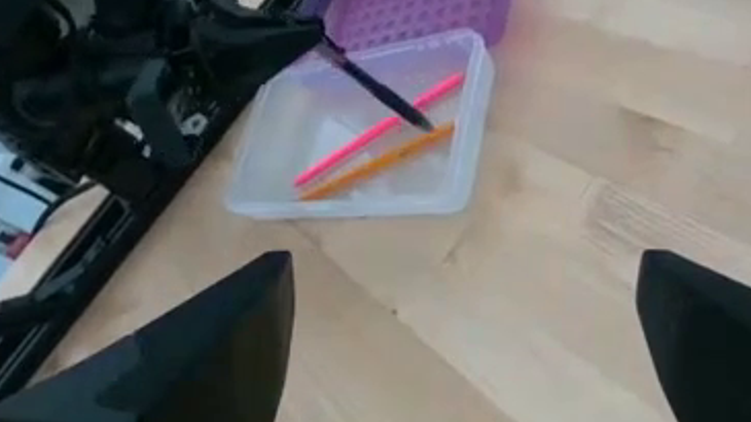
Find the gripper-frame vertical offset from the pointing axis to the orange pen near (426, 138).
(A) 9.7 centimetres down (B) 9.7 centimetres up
(A)
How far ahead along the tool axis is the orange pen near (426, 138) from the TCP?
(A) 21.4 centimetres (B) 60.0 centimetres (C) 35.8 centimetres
(C)
